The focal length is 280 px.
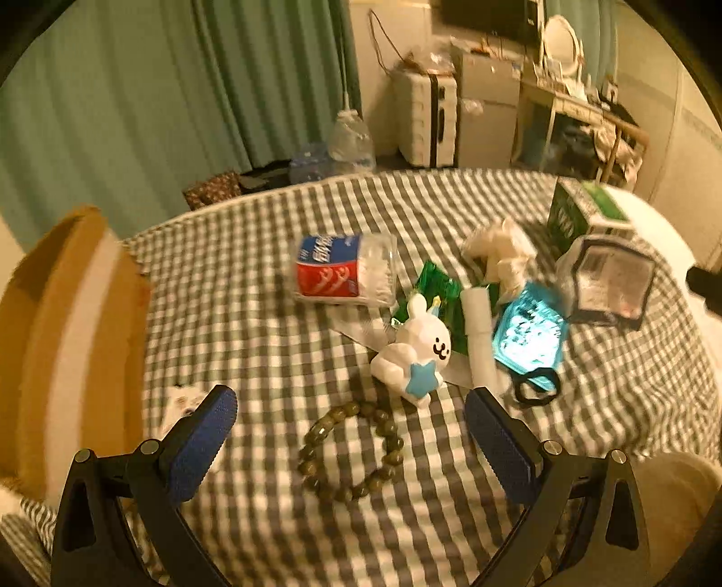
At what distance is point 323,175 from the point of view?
135.2cm

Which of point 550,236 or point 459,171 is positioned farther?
point 459,171

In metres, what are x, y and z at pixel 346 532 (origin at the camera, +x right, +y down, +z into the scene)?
(-0.003, 0.150, 0.143)

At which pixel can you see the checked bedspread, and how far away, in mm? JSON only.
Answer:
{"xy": [253, 316], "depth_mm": 251}

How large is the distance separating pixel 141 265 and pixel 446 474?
1.425ft

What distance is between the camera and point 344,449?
183 mm

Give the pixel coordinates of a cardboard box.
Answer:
(59,334)

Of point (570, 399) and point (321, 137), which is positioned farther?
point (321, 137)

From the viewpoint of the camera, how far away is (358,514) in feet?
0.494

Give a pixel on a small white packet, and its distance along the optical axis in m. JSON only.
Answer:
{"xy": [180, 401], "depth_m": 0.200}

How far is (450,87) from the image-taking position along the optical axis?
1027mm

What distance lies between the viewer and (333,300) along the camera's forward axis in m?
0.231

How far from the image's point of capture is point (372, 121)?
1.520 metres

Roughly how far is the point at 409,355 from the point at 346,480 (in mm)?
100

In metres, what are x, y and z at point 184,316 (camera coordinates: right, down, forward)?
(-0.178, 0.008, 0.262)

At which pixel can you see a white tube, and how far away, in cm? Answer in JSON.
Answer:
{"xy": [478, 334], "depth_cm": 19.2}

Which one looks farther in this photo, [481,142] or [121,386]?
[481,142]

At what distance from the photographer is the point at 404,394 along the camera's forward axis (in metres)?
0.172

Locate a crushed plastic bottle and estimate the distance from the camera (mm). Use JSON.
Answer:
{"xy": [344, 270], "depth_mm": 209}

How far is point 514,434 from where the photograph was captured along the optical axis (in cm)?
6.8

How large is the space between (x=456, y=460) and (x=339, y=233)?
24.8 centimetres

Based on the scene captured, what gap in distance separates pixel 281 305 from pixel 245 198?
209 millimetres

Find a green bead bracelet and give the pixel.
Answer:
(352, 446)
